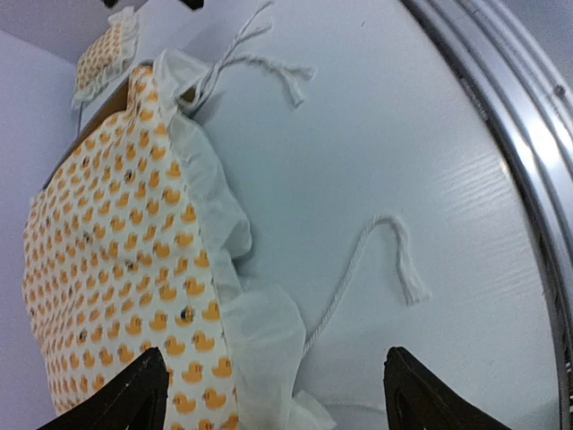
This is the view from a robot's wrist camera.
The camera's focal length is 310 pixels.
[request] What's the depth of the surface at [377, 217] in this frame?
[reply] Roughly 27.4 cm from the viewpoint.
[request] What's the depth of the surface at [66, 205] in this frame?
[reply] Roughly 30.2 cm from the viewpoint.
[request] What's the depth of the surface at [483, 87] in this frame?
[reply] Roughly 22.6 cm from the viewpoint.
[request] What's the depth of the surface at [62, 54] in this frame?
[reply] Roughly 67.7 cm from the viewpoint.
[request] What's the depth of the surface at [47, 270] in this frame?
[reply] Roughly 29.5 cm from the viewpoint.
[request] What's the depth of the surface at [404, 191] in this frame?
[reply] Roughly 26.5 cm from the viewpoint.
